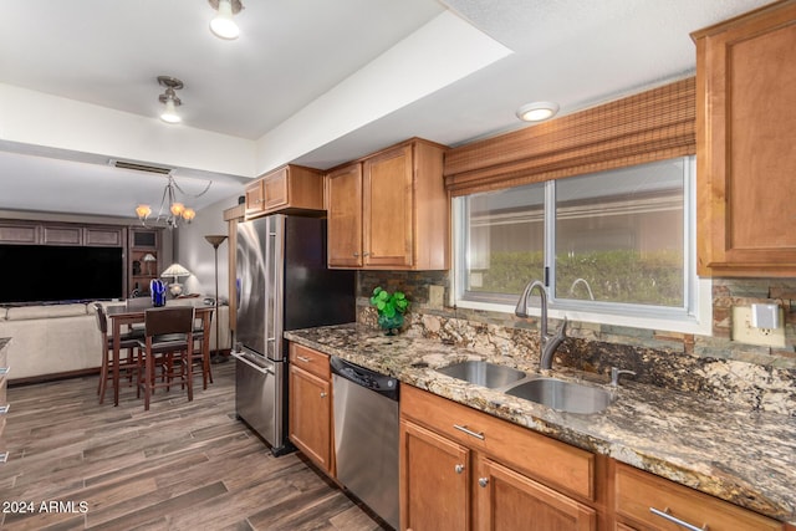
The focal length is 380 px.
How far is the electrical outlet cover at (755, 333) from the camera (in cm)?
134.6
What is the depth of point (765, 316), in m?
1.29
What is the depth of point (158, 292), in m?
4.32
